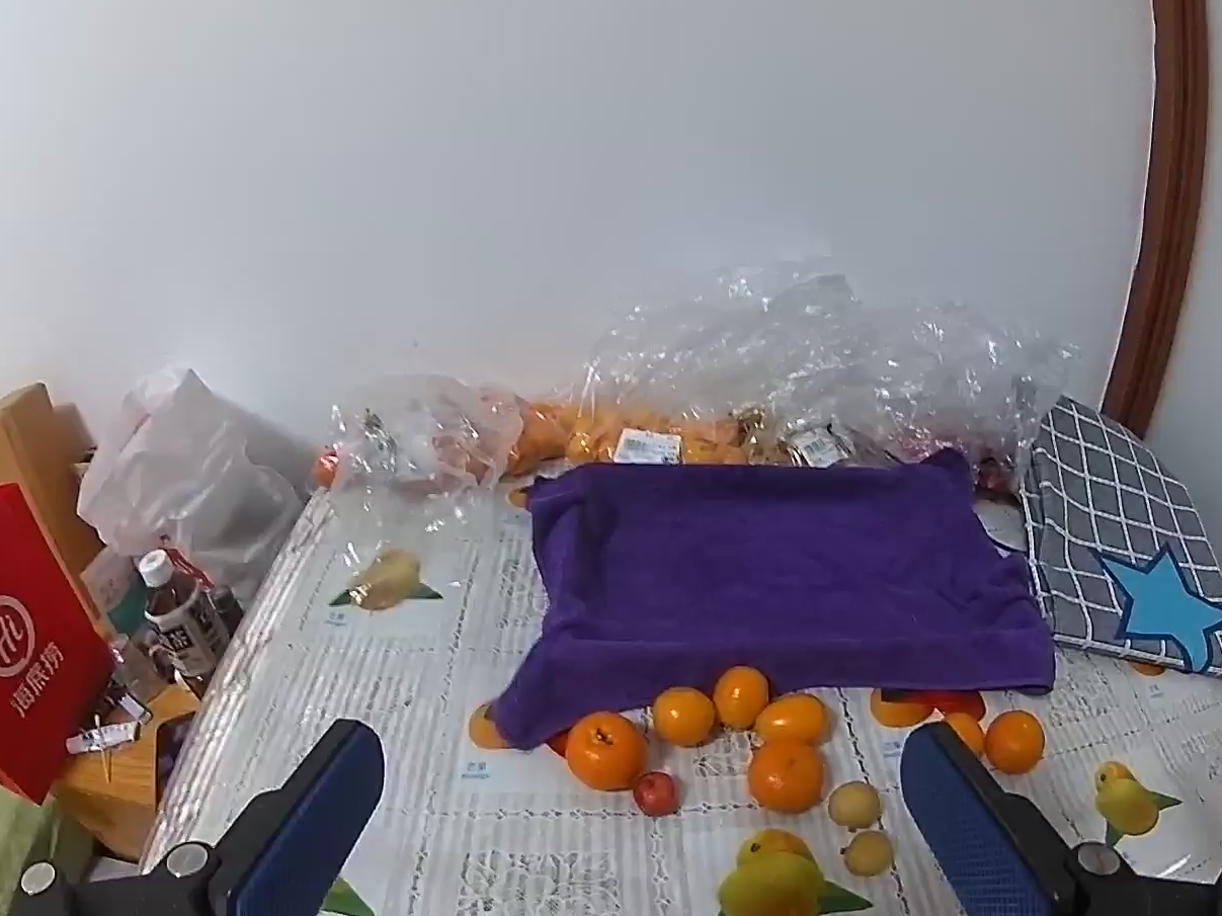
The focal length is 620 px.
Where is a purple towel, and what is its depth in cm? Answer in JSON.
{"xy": [678, 574], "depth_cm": 45.9}
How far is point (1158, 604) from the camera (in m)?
0.40
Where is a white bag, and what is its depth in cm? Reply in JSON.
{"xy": [177, 479], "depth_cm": 47.7}
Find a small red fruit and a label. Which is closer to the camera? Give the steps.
Small red fruit: at (655, 789), depth ≈ 30.3 cm
Label: at (639, 446), depth ≈ 56.3 cm
Depths: 30.3 < 56.3
Closer to the camera: small red fruit
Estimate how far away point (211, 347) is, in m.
0.57
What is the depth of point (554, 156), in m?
0.50
